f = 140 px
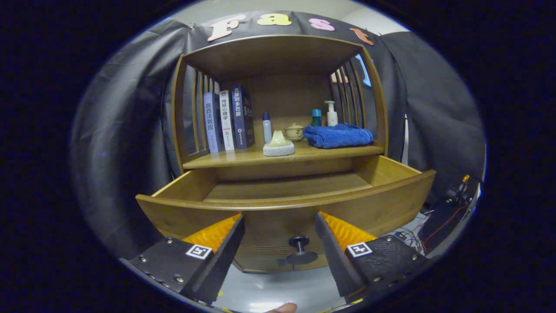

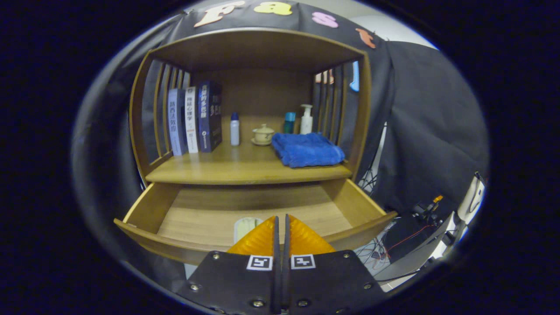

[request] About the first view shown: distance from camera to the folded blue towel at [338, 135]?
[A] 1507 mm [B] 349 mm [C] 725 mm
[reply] B
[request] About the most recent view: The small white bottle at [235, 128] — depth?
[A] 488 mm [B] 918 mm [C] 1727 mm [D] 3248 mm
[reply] A
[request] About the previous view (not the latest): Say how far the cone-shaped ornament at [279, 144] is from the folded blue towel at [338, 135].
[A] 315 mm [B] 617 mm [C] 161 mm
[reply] C
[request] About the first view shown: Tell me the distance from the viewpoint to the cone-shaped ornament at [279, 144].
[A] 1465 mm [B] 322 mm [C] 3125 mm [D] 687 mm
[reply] B
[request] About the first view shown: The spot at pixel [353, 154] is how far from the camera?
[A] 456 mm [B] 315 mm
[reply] B
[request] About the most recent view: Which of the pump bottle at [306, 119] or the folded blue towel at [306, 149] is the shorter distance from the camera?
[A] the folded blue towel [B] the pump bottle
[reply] A
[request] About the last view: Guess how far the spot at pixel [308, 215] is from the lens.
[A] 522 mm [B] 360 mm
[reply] B
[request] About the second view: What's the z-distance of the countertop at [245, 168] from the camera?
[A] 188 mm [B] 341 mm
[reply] B
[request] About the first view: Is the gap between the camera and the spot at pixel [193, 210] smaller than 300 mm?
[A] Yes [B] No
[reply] A
